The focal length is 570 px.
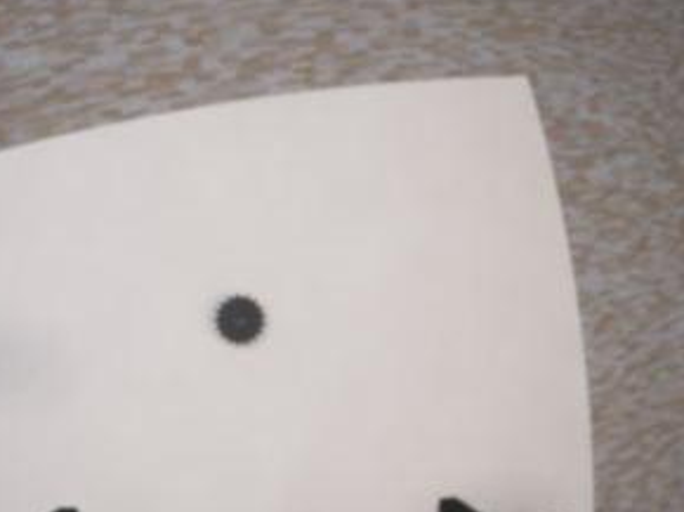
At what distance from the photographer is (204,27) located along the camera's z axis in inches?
51.96

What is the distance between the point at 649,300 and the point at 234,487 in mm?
1531

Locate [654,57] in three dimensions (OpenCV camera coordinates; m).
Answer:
(1.070, -0.682, 1.672)

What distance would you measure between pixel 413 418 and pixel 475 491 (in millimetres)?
94

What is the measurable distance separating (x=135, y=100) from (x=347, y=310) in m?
1.032

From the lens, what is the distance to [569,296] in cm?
50.6

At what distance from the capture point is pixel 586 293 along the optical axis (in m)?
1.499

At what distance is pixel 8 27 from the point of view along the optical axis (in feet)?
3.946

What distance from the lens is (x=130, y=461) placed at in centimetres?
40.0

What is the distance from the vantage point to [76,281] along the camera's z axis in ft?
1.328

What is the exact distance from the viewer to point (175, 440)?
411 millimetres

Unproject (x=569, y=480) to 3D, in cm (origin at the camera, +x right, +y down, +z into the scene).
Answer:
(22.7, 20.4, 49.1)

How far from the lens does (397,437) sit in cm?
45.3

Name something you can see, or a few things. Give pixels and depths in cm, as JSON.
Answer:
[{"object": "gear", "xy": [239, 310], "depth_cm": 42.2}]
